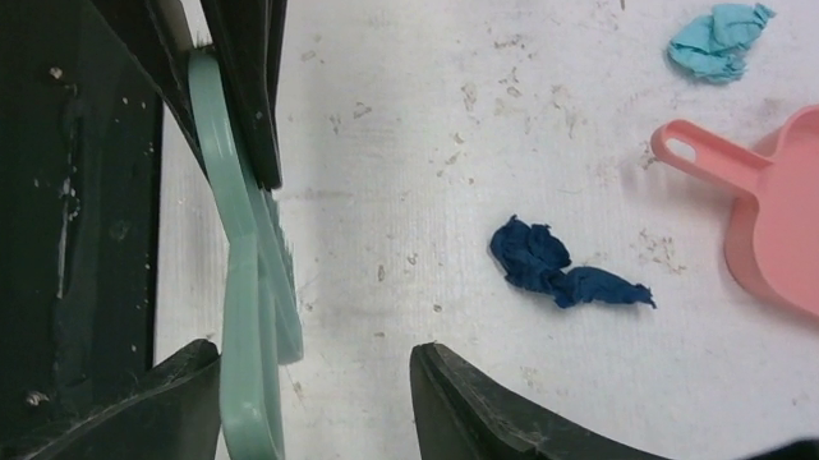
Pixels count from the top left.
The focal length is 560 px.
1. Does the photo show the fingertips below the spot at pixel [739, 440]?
No.
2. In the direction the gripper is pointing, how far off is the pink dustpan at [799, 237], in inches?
About 7.2 inches, forward only.
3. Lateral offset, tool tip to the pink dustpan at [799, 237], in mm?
325 millimetres right, roughly.
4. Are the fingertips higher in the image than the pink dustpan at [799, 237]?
No.
